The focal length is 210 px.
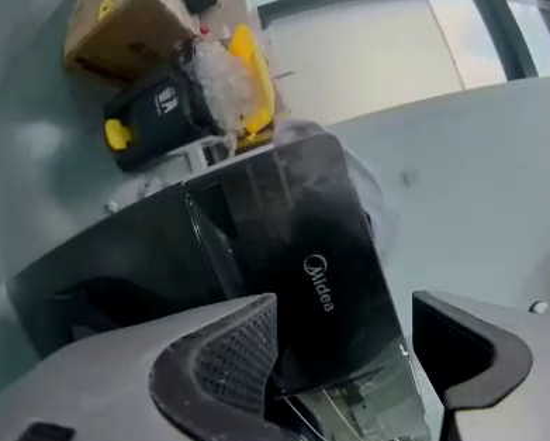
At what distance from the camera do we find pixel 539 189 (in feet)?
2.200

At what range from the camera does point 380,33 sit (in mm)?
982

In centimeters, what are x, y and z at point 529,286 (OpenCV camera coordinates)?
(174.5, 59.7, 83.3)

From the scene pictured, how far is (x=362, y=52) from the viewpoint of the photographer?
1.052 metres

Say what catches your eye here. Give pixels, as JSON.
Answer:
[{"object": "black washing machine", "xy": [307, 241]}]

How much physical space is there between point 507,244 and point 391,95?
4.087ft

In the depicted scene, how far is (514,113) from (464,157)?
0.489 meters

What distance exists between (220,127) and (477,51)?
1879 millimetres

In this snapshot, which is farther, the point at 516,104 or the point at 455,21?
the point at 455,21

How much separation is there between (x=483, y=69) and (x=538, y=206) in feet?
3.630

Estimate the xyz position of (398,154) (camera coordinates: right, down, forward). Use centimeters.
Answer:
(59.2, -31.9, 88.3)

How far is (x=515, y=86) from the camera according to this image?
1.865 ft

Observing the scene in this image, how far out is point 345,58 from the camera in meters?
1.090

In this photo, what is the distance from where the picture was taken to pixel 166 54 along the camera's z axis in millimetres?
683

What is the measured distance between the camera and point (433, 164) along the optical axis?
0.846 meters

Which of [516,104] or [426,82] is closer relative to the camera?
[516,104]

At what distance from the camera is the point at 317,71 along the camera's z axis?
1.157 metres
